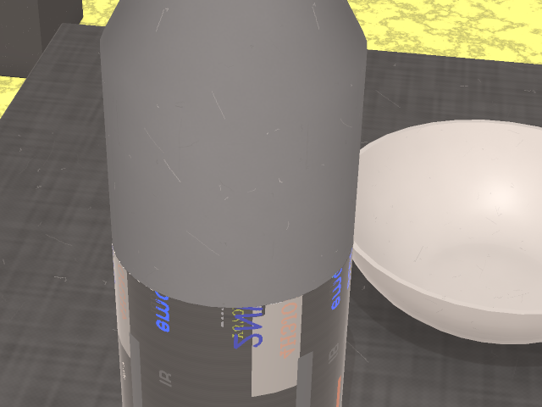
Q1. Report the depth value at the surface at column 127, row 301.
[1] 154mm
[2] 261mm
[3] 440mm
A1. 3

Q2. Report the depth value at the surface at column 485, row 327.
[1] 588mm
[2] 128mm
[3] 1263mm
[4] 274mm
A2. 1

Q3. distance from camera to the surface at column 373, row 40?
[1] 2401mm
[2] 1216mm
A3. 1

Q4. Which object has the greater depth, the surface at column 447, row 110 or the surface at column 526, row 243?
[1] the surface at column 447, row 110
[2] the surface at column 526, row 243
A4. 1

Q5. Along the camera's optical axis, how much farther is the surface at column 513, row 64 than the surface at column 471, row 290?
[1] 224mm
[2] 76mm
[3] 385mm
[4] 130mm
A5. 1

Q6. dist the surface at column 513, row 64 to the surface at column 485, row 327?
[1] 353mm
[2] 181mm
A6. 1

